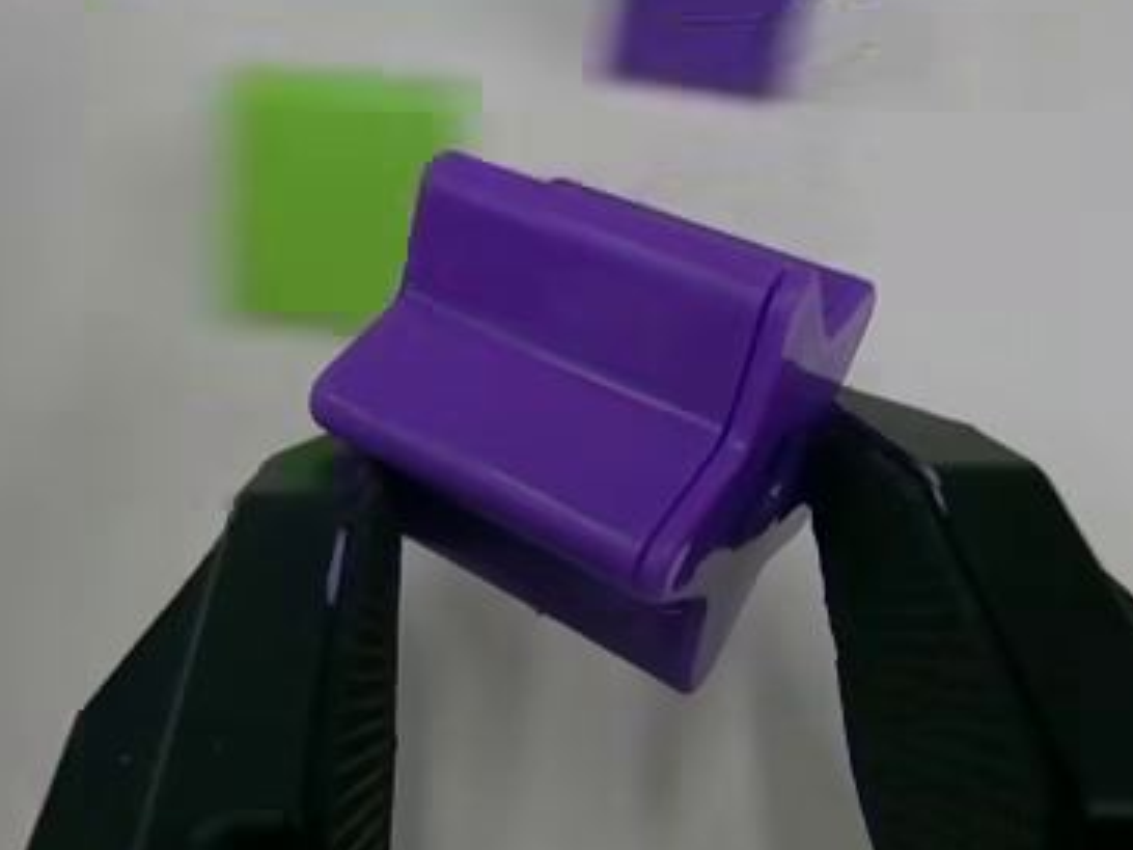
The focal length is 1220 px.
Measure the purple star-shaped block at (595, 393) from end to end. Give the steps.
Actual size ≈ 3.5 cm
Edges: (398, 290), (795, 497)
Apparent size = sqrt((795 - 398)^2 + (497 - 290)^2) = 448 px
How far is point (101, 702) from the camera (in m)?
0.066
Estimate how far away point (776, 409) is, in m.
0.083
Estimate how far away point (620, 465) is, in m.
0.079
